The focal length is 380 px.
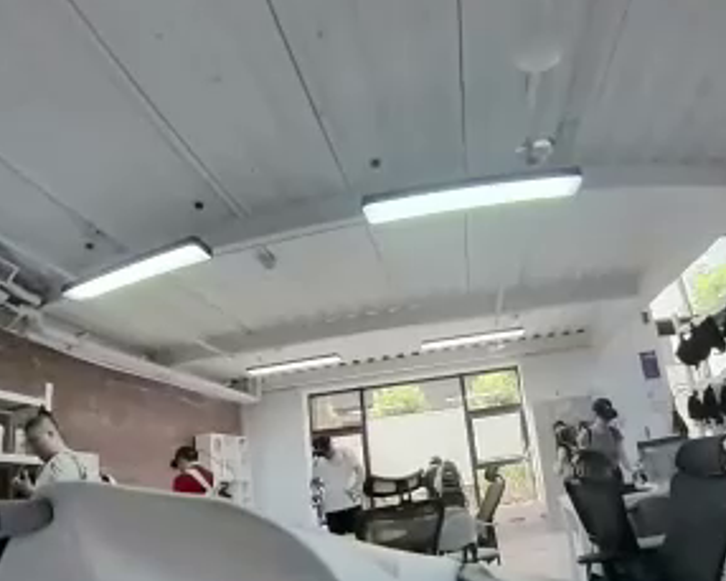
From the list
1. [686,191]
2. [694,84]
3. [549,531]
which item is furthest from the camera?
[549,531]

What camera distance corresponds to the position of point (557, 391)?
4496 millimetres

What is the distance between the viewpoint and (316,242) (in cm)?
297.9

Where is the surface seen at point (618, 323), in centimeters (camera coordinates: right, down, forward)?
(332.7, 31.3, 433.5)

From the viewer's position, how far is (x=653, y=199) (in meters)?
2.354

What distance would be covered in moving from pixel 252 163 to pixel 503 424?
4143 mm

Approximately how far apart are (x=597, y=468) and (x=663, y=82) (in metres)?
2.034

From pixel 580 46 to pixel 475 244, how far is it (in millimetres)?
1740

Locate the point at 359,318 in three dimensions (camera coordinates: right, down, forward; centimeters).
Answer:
(-4.7, 29.8, 424.3)

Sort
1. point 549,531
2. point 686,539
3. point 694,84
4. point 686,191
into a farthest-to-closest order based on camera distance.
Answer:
point 549,531, point 686,191, point 694,84, point 686,539

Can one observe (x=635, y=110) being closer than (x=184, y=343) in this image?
Yes

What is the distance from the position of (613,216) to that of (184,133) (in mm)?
2917

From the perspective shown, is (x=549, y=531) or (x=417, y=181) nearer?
(x=417, y=181)

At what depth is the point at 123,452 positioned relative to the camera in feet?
12.633

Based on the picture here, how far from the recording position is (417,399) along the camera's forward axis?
499.7cm

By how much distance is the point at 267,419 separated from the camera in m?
5.400

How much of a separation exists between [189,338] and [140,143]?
9.516 feet

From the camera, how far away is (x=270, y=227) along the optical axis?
254.1 centimetres

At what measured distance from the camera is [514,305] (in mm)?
3776

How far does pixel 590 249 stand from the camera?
307.9 cm

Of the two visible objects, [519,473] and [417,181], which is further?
[519,473]

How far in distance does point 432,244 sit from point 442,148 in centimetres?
100.2

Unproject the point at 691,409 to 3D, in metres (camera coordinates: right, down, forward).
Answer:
(2.190, 0.718, 1.879)
